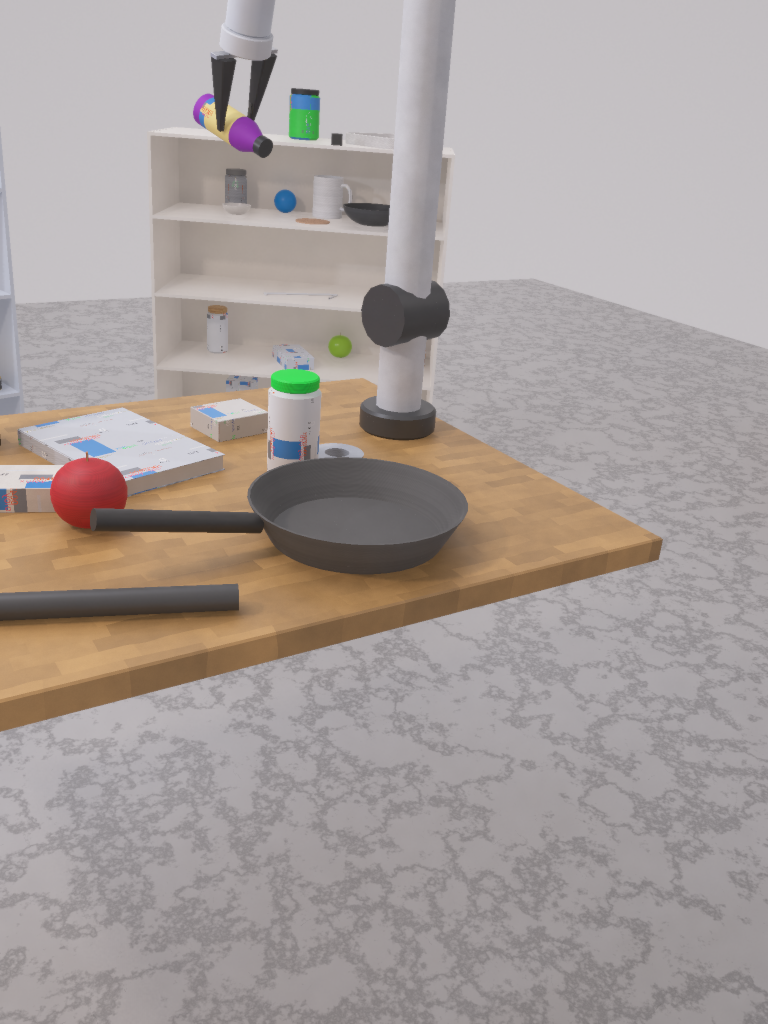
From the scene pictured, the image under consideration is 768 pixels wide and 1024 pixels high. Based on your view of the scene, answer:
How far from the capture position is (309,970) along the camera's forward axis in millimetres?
1467

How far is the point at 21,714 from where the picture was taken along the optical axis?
2.504 ft

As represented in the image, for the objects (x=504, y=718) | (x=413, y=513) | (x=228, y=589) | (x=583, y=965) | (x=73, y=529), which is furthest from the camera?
(x=504, y=718)

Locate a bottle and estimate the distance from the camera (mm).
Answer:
(234, 127), 1474 mm

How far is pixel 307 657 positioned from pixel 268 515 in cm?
124.0

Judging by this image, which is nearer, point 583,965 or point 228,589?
point 228,589

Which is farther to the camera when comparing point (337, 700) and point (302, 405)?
point (337, 700)

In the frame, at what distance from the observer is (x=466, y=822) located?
1.787 m

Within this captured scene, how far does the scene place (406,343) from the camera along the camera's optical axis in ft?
4.348

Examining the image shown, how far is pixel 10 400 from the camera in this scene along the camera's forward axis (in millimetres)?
2418

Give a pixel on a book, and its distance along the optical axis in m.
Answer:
[125,447], 1.205 m

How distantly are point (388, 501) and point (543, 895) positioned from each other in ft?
2.840

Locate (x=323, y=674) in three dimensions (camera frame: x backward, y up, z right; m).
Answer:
(-2.200, -0.370, -0.138)

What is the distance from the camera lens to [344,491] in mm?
1152

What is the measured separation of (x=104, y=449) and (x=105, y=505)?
210 mm

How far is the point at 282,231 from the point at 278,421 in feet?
6.478

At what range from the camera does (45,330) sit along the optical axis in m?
4.812

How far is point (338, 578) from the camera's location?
971 mm

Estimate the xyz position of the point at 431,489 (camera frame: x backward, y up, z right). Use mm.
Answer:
(-1122, 26, 55)
